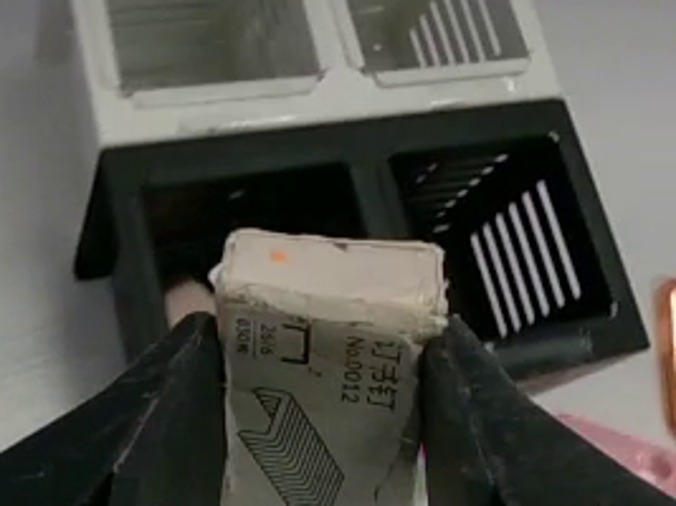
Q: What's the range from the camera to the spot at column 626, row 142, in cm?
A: I'd say 56.8 centimeters.
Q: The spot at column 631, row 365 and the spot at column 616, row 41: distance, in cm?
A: It comes to 20.1 centimeters.
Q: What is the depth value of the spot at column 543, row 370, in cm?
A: Roughly 35.5 centimeters from the viewpoint.
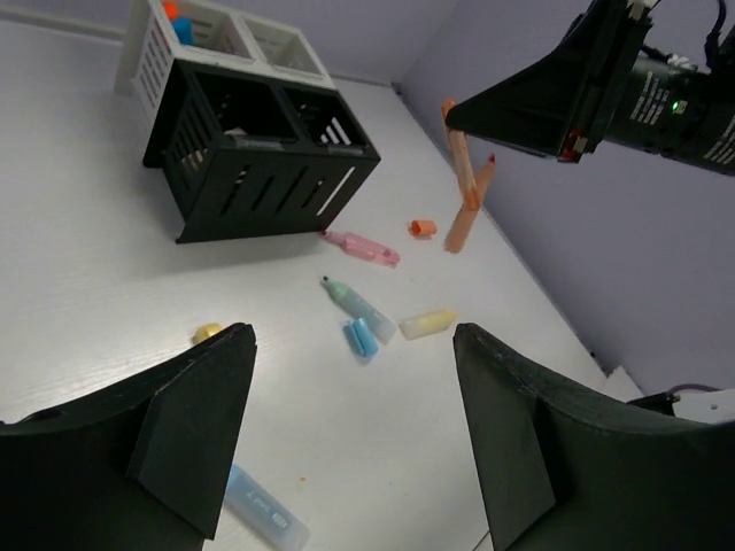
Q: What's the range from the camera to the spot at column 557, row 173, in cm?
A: I'd say 80.7 centimeters.
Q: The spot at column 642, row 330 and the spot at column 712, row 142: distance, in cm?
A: It comes to 56.1 centimeters.
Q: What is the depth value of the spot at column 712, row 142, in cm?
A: Roughly 28.5 centimeters from the viewpoint.
